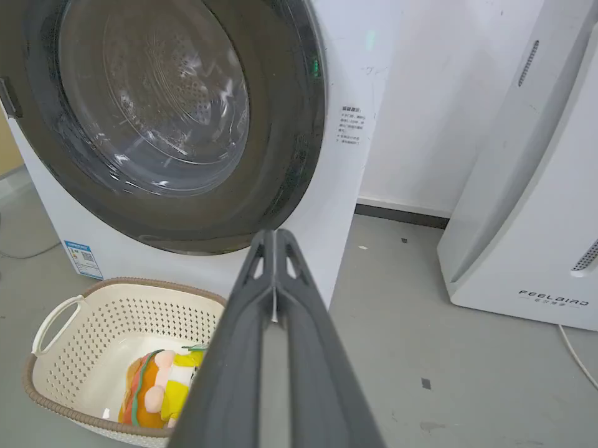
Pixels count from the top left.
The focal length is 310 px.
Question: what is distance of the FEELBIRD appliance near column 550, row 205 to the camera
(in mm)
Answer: 566 mm

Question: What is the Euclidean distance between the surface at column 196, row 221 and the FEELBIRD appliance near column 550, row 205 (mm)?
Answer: 607 mm

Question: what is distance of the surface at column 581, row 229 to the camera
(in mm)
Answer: 583 mm

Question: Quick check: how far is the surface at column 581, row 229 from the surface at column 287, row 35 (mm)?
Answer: 623 mm

